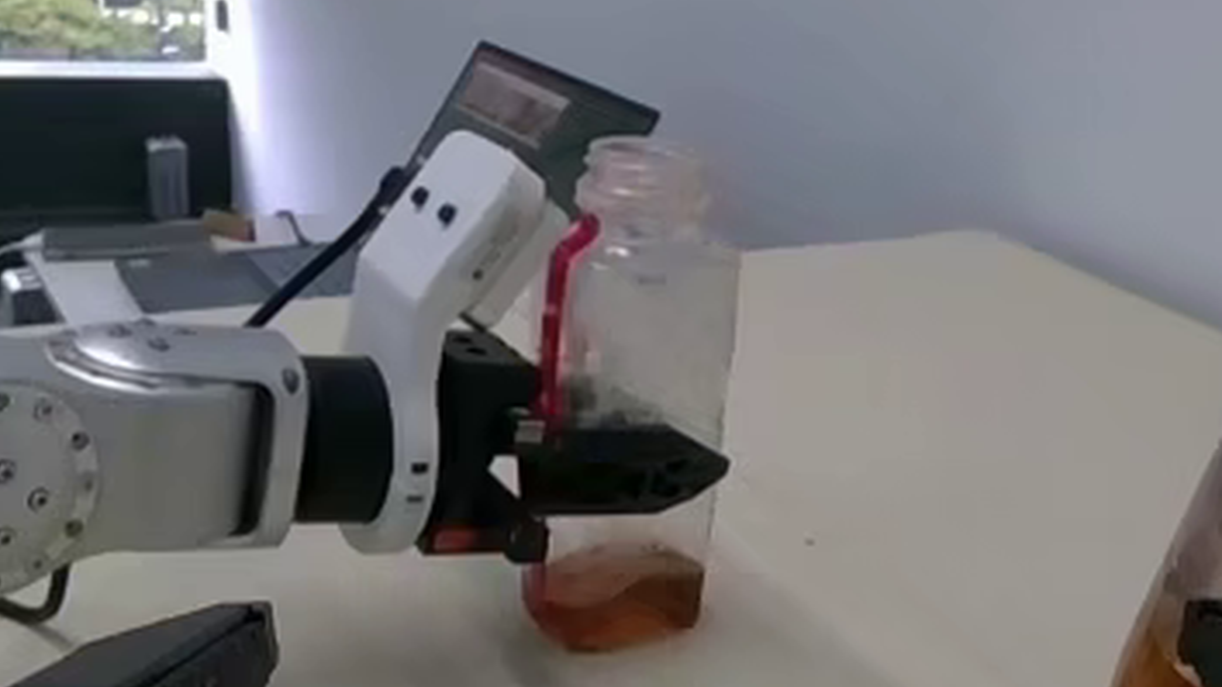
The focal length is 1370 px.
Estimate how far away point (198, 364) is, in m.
0.332
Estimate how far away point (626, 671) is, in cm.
42.5
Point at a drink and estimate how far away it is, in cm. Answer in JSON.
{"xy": [605, 595], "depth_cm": 41.8}
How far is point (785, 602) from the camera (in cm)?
46.7
